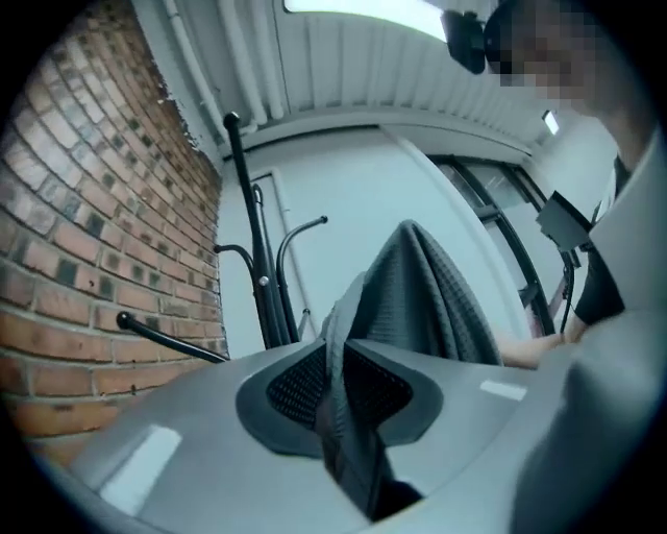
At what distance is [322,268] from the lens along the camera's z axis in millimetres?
644

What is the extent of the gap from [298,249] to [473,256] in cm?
88.7

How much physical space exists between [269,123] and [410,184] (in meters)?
1.083

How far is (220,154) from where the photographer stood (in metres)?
0.891

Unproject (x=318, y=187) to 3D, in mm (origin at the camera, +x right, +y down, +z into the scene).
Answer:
(-78, -431, 825)

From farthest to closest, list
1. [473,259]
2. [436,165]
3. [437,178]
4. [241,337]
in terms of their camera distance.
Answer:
[436,165] > [437,178] > [473,259] > [241,337]

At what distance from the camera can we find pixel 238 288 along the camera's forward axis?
2.017ft

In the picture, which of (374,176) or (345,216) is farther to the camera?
(374,176)

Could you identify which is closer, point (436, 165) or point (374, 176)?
point (374, 176)

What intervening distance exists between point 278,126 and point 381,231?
3.502 ft

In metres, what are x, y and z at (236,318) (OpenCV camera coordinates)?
(-0.394, 0.223, 0.567)

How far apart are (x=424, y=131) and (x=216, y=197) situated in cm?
194.2

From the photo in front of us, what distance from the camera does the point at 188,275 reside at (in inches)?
17.24

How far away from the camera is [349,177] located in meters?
0.855

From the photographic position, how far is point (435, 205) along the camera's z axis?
78.2cm

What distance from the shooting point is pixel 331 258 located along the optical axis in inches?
26.06

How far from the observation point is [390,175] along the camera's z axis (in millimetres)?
870

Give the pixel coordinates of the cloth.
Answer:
(417,302)
